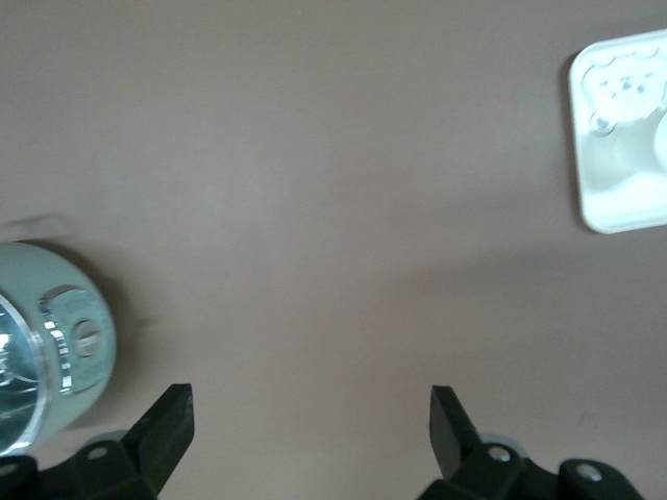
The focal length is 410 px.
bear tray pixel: column 625, row 136
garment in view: No.
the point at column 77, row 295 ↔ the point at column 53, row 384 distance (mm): 100
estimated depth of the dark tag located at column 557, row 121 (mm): Not visible.
